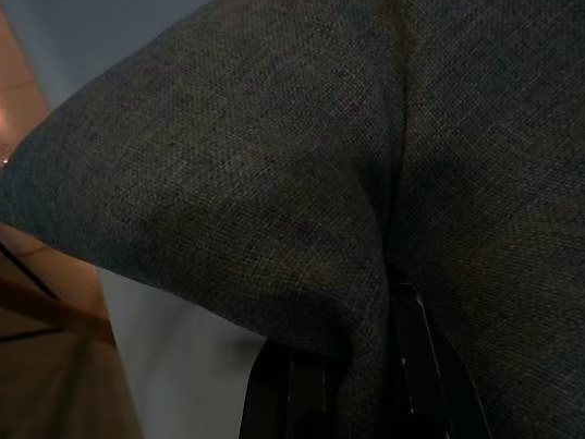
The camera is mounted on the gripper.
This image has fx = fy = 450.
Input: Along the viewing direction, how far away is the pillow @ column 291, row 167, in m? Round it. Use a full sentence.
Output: The camera is separated from the pillow @ column 291, row 167 by 0.07 meters.
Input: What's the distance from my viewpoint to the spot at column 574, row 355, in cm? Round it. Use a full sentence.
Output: Looking through the camera, the spot at column 574, row 355 is about 8 centimeters away.
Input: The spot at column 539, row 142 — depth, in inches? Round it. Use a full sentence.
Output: From the viewpoint of this photo, the spot at column 539, row 142 is 3 inches away.
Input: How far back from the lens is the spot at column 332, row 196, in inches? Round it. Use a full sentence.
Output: Along the camera's viewing axis, the spot at column 332, row 196 is 3 inches out.
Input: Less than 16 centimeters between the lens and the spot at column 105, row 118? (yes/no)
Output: yes
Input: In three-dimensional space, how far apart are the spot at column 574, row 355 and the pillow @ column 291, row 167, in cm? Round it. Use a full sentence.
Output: The pillow @ column 291, row 167 lies at a distance from the spot at column 574, row 355 of about 6 centimeters.
